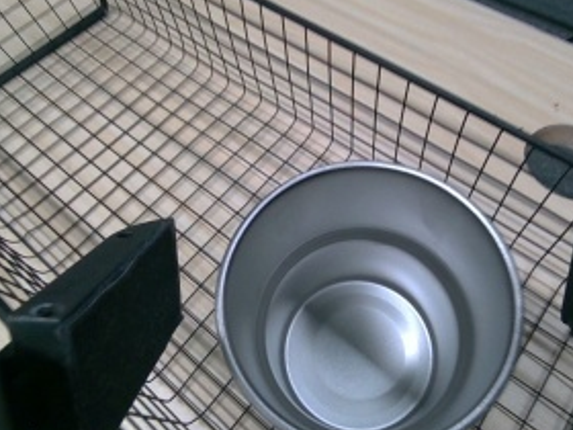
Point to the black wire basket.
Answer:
(27, 103)

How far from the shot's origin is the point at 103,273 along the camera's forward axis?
71 mm

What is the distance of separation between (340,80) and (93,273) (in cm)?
22.0

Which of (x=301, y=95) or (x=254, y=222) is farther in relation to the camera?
(x=301, y=95)

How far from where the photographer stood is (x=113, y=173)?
250mm

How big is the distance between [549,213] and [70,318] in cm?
21.8

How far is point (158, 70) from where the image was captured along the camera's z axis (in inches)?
11.16

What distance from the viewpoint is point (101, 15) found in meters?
0.312

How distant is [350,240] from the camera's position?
0.522ft

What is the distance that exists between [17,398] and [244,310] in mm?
74

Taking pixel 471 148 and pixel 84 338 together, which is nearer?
pixel 84 338

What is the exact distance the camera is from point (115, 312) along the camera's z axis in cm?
7.1

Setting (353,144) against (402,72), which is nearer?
(402,72)

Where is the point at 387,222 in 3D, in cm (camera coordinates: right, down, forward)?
(3.4, 0.2, 14.8)

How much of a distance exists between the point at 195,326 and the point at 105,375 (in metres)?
0.138

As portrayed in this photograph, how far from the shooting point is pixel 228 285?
119 millimetres

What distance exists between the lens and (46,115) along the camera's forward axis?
0.903ft

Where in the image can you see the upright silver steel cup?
(369, 310)

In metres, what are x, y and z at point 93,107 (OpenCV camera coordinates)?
(-0.115, -0.064, 0.275)
